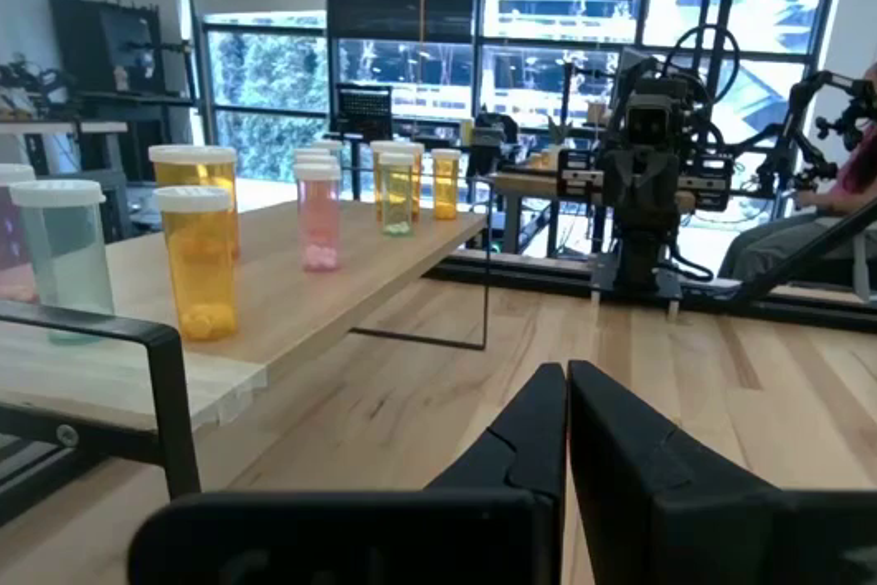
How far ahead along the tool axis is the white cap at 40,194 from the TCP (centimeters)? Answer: 10.1
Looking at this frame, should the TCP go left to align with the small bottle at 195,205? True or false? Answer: true
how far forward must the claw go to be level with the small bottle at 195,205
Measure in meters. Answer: 0.111
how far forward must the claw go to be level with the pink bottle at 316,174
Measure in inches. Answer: 8.5
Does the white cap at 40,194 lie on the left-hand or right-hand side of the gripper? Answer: left
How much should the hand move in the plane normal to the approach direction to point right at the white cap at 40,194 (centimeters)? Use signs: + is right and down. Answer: [-18.7, -2.2]
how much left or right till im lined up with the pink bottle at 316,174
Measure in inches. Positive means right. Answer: -4.9
